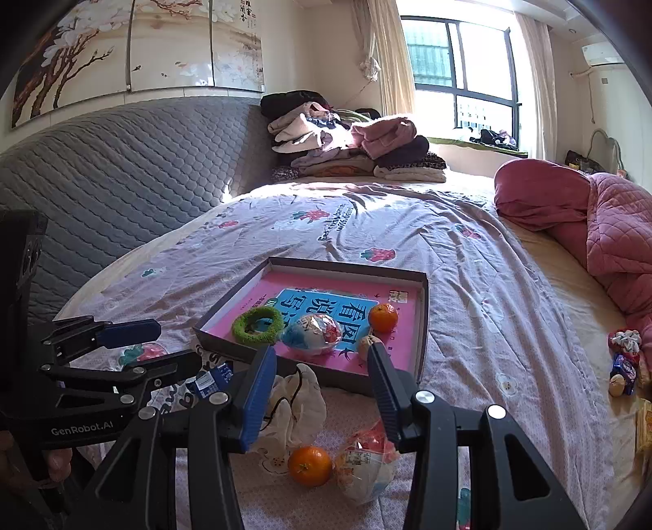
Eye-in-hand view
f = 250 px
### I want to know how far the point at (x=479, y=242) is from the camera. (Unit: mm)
Around 521 mm.

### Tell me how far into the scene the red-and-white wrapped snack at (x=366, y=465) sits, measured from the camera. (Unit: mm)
Approximately 148 mm.

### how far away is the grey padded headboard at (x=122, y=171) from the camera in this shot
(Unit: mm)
Looks like 588 mm.

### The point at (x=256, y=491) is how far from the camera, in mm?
It's 165 mm away.

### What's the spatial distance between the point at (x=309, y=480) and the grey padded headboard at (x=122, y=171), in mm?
My estimate is 981 mm.

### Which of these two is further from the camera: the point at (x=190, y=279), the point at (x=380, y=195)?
The point at (x=380, y=195) is further.

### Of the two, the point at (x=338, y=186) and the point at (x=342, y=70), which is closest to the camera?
Going with the point at (x=338, y=186).

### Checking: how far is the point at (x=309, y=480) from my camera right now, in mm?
I'd estimate 162 mm.

